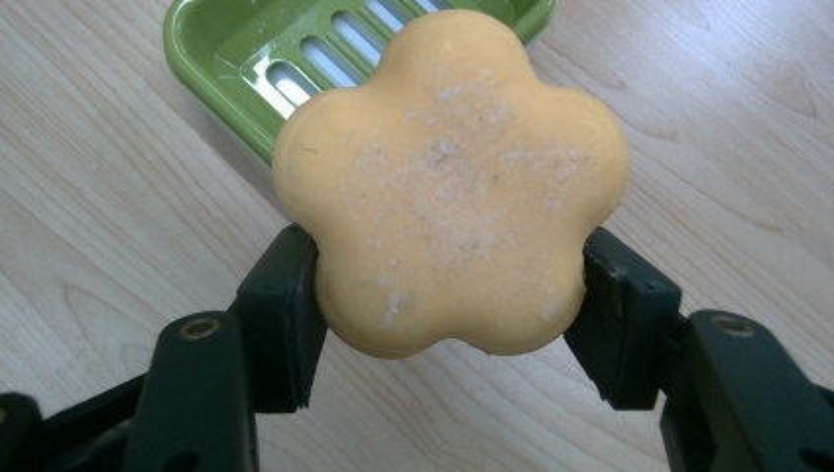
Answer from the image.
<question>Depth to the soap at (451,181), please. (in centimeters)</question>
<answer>7.0</answer>
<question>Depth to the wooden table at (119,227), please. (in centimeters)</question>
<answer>16.2</answer>
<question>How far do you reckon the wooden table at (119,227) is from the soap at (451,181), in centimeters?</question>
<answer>15.1</answer>
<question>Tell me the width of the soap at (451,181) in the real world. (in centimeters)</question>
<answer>5.9</answer>
